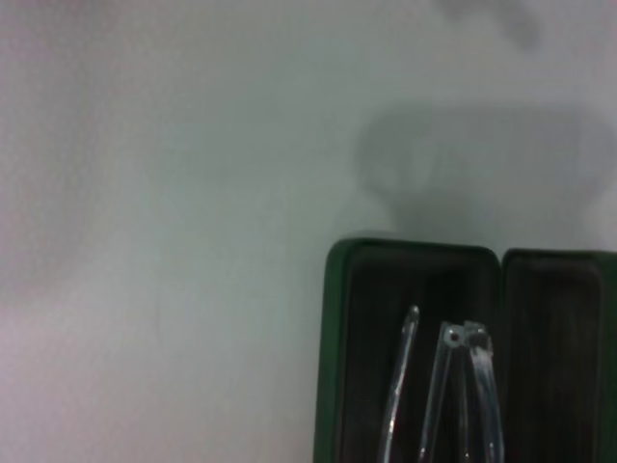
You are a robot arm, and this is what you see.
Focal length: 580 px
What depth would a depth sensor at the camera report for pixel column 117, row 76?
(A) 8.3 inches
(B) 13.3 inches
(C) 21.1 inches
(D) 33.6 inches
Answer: A
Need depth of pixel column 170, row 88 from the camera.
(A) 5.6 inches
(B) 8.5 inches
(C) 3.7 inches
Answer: B
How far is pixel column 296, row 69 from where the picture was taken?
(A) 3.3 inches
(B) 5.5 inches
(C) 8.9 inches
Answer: C
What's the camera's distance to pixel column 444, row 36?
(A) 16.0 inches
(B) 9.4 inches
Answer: B
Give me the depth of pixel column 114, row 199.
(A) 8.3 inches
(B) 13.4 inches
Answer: A
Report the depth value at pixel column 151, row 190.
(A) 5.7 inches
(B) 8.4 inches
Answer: B
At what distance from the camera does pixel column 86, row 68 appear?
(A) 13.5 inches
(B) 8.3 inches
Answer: B
